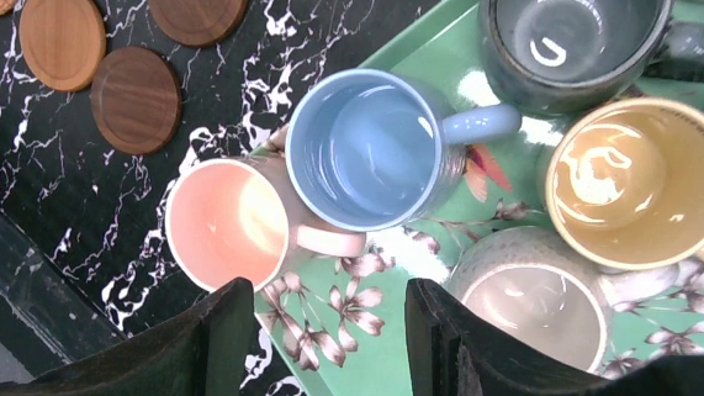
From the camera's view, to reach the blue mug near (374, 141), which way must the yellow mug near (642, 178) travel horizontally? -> Left
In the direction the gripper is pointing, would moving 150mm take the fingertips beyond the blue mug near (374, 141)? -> No
